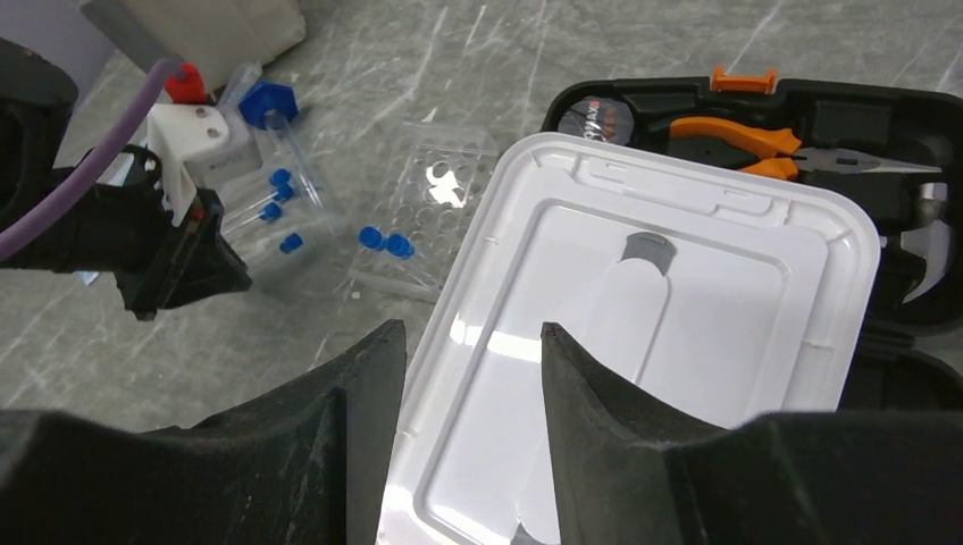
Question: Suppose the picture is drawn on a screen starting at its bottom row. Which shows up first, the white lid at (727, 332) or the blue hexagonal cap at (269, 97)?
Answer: The white lid

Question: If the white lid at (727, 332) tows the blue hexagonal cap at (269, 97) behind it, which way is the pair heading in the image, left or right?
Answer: Right

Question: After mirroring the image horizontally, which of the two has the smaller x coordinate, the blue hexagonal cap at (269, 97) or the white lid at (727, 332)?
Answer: The white lid

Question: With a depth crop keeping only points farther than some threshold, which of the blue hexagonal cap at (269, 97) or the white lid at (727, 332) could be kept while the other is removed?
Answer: The blue hexagonal cap

